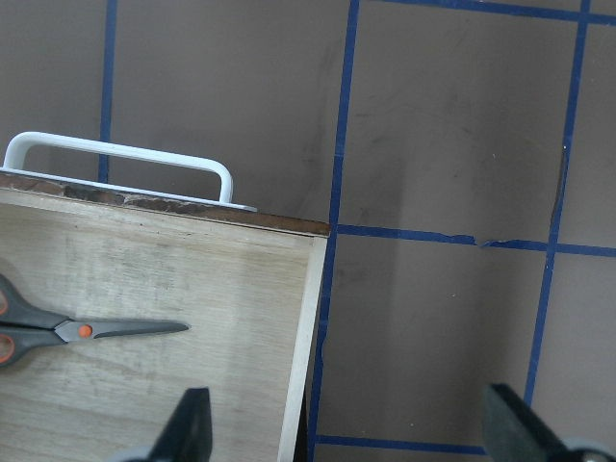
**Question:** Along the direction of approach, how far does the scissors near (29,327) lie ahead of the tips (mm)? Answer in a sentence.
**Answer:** Measured along the approach axis, the fingertips are short of the scissors near (29,327) by 176 mm.

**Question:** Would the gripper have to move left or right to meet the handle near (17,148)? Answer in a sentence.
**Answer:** Horizontally, the handle near (17,148) is offset from the gripper to the left.

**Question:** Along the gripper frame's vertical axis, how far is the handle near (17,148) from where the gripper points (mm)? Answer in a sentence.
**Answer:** The up/down move of the end effector in its own frame that lines it up with the handle near (17,148) is 104 mm up.

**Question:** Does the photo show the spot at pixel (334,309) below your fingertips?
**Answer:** Nope.

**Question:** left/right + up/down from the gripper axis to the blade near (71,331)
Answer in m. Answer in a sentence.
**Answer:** The sideways and vertical offset from the gripper's axis to the blade near (71,331) is 0.195 m to the left and 0.035 m down.

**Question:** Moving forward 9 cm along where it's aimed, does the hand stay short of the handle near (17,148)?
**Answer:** Yep.

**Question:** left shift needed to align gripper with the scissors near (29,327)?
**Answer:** Yep.

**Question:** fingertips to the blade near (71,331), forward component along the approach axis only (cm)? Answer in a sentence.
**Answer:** Projected onto the approach axis, the distance from the fingertips to the blade near (71,331) comes to 17.8 cm.

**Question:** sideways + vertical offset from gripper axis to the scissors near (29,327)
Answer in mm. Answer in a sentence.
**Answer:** The sideways and vertical offset from the gripper's axis to the scissors near (29,327) is 226 mm to the left and 31 mm down.

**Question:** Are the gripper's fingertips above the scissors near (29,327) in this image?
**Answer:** Nope.

